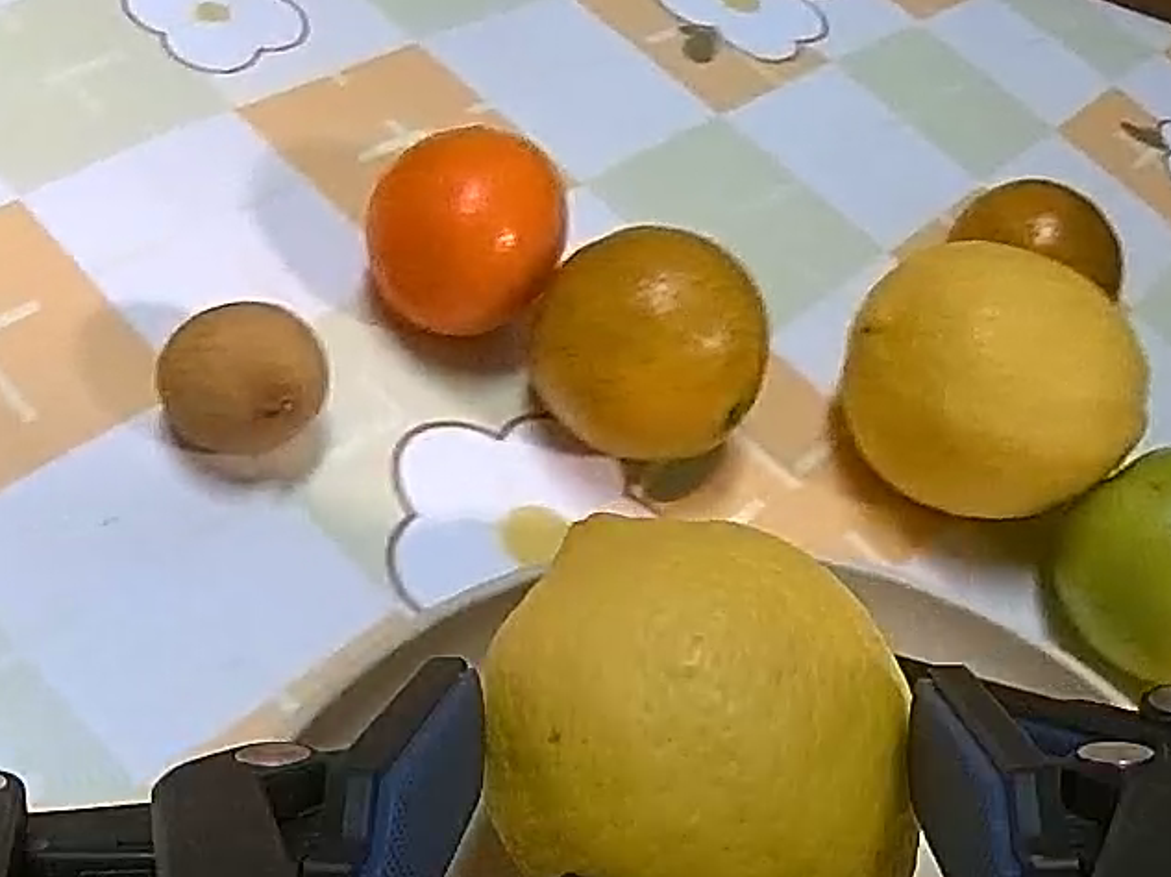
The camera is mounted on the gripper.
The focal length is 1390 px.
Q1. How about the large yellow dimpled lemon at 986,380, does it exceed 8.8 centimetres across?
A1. no

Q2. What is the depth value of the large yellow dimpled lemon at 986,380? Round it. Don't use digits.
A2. twenty-six centimetres

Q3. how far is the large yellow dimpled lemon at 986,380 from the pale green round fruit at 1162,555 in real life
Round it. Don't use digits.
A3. five centimetres

